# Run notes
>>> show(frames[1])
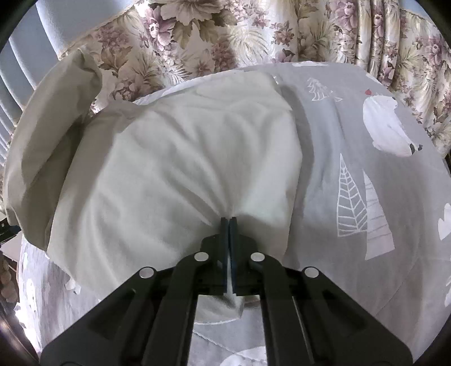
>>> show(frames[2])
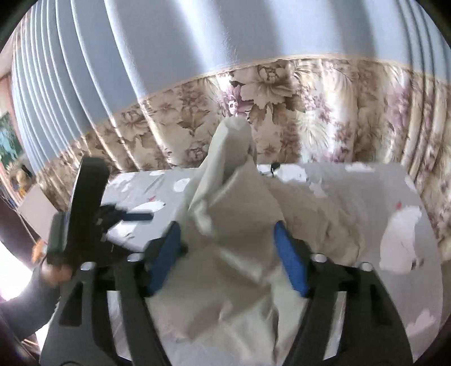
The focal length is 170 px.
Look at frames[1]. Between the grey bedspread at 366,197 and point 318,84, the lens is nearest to the grey bedspread at 366,197.
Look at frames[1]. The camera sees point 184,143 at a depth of 142 mm.
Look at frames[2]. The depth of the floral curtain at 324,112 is 352 mm.
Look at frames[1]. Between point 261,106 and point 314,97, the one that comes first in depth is point 261,106.
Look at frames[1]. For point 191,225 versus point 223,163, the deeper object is point 223,163.
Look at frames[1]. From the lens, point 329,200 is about 124 mm away.
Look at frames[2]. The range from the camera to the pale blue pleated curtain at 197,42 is 340 mm.
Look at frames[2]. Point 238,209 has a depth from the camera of 126 mm.
